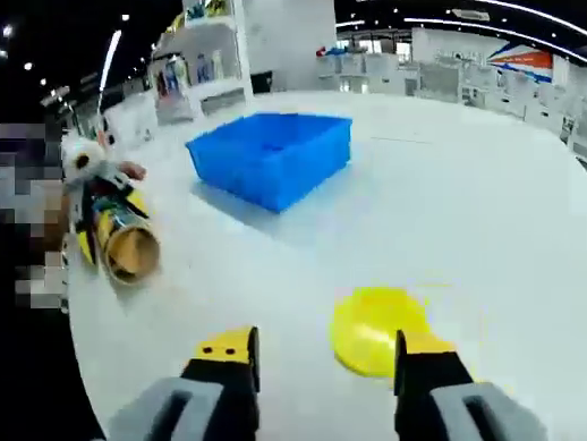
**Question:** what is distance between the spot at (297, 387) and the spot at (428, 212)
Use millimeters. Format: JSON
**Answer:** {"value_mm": 228}

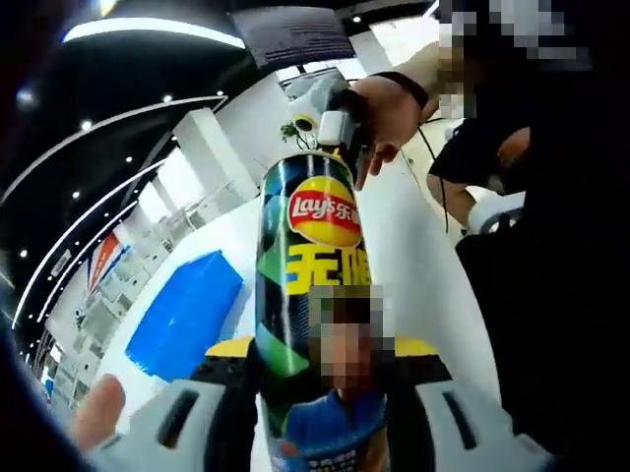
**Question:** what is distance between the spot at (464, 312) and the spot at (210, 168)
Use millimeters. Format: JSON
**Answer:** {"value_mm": 4765}

